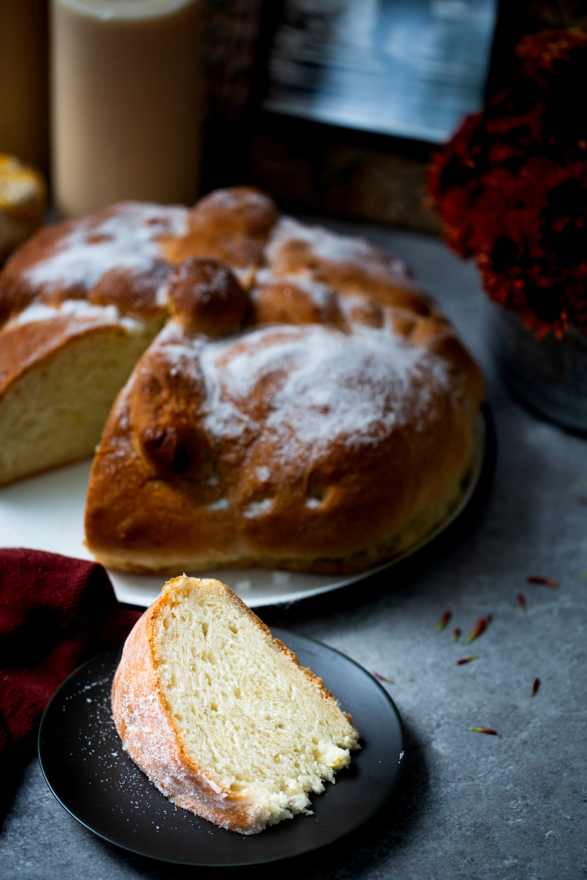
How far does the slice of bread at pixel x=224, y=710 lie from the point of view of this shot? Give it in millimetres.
Approximately 555 mm.
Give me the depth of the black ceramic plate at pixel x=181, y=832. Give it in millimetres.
Approximately 533 mm.
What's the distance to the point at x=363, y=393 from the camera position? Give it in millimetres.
Approximately 717 mm.
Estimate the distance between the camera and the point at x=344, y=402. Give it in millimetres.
Approximately 711 mm.
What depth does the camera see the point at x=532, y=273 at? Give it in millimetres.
Approximately 723 mm.
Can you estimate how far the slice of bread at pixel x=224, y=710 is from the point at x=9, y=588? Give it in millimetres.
Approximately 147 mm.
